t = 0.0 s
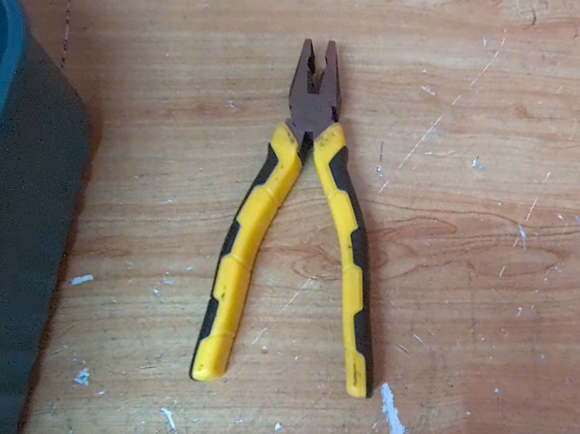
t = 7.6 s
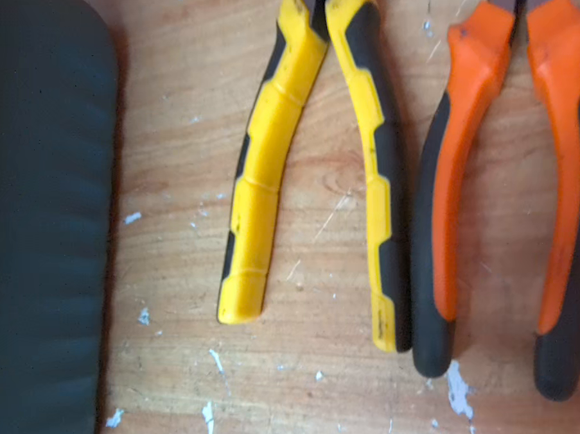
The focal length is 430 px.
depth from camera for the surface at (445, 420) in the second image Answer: 13.0 cm.
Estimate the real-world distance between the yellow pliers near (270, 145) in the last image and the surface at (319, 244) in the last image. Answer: 3.9 cm.
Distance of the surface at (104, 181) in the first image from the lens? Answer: 25.4 cm.
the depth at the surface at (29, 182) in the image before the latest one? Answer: 21.1 cm.
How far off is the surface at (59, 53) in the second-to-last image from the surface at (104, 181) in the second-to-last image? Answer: 8.6 cm.
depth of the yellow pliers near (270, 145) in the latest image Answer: 17.1 cm.
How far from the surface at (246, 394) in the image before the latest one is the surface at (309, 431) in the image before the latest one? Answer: 3.2 cm.
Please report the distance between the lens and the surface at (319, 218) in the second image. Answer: 16.9 cm.
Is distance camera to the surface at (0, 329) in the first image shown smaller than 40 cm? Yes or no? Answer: Yes.
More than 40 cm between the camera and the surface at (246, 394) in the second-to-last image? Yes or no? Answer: No.
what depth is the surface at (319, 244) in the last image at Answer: 16.7 cm.
